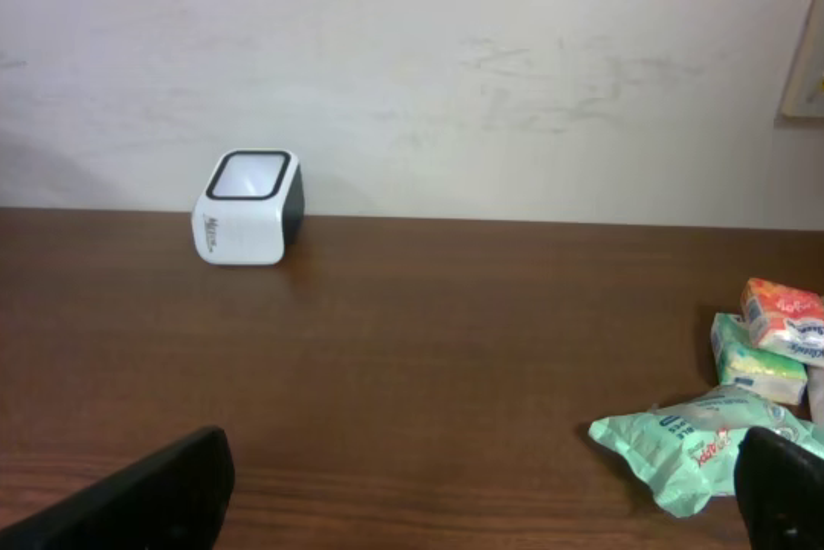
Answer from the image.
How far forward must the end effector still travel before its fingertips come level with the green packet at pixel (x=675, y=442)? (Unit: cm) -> 13.3 centimeters
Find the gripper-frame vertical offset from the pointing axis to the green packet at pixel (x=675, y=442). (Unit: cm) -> 12.2 centimeters down
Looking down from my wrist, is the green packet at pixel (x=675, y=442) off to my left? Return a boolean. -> False
